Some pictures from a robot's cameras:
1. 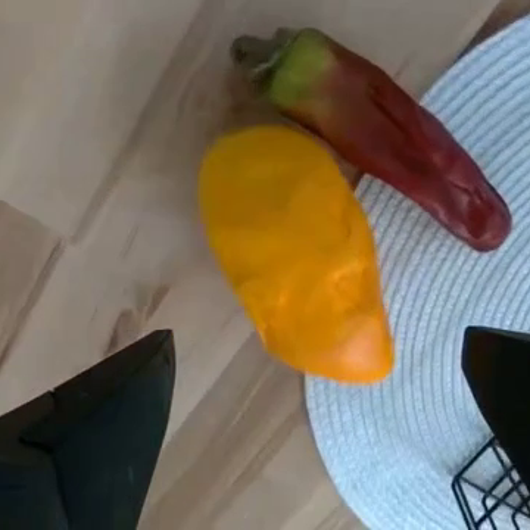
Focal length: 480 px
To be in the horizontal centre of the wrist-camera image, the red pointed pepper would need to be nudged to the left.
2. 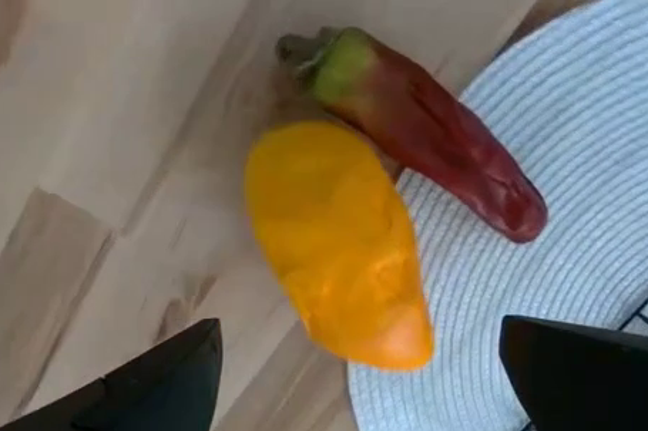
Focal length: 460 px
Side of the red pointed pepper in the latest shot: right.
